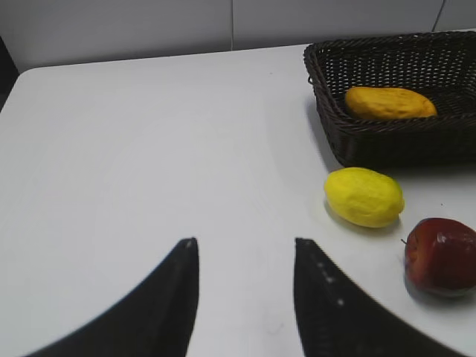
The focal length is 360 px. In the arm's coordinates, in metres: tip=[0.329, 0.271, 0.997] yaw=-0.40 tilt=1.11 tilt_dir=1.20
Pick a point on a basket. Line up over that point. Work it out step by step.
Basket: at (327, 97)
Spot straight below the gripper: below the image
Offset right in the image ≈ 0.088 m
Offset up in the image ≈ 0.283 m
Image right, in the arm's axes = (cos(yaw), sin(yaw)) = (cos(-0.40), sin(-0.40)) = (0.921, -0.389)
Image up, in the arm's axes = (-sin(yaw), cos(yaw)) = (0.389, 0.921)
Move = offset right × image right + offset up × image up = 0.088 × (0.921, -0.389) + 0.283 × (0.389, 0.921) = (0.191, 0.226) m
Target = tip + move = (0.329, 0.271) + (0.191, 0.226) = (0.520, 0.497) m
Distance to move = √(0.191² + 0.226²) = 0.296 m
Lined up before the move (within 0.02 m)? 0.296 ≥ 0.02, so no
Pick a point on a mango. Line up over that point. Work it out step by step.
Mango: at (388, 103)
Spot straight below the gripper: below the image
Offset right in the image ≈ 0.169 m
Offset up in the image ≈ 0.308 m
Image right, in the arm's axes = (cos(yaw), sin(yaw)) = (cos(-0.40), sin(-0.40)) = (0.921, -0.389)
Image up, in the arm's axes = (-sin(yaw), cos(yaw)) = (0.389, 0.921)
Move = offset right × image right + offset up × image up = 0.169 × (0.921, -0.389) + 0.308 × (0.389, 0.921) = (0.275, 0.218) m
Target = tip + move = (0.329, 0.271) + (0.275, 0.218) = (0.604, 0.489) m
Distance to move = √(0.275² + 0.218²) = 0.351 m
Lined up before the move (within 0.02 m)? 0.351 ≥ 0.02, so no
